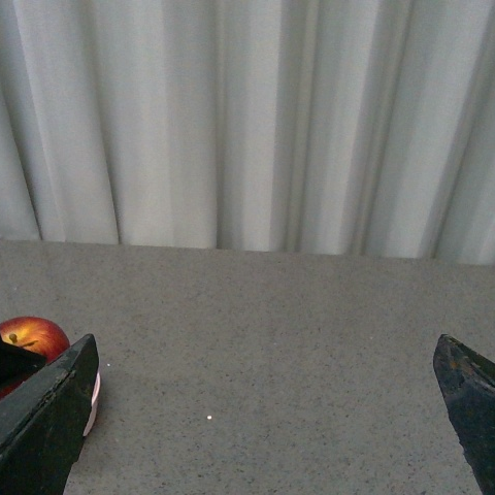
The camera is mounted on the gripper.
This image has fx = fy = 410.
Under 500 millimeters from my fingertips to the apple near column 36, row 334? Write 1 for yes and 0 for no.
1

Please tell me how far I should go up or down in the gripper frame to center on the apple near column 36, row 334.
down by 174 millimeters

